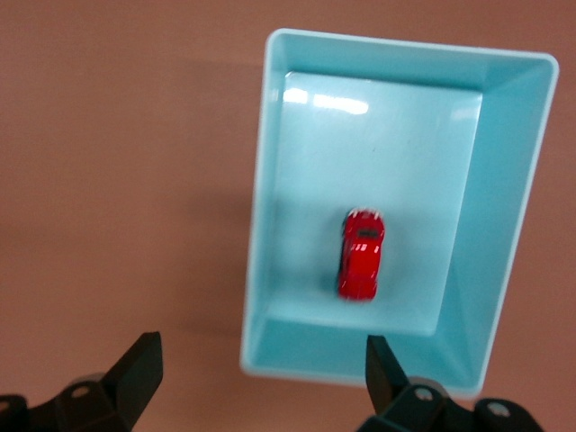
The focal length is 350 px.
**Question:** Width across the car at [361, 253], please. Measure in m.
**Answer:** approx. 0.042 metres

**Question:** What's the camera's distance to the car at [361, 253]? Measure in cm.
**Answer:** approx. 36.6 centimetres

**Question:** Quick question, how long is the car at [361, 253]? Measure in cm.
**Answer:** approx. 10.3 centimetres

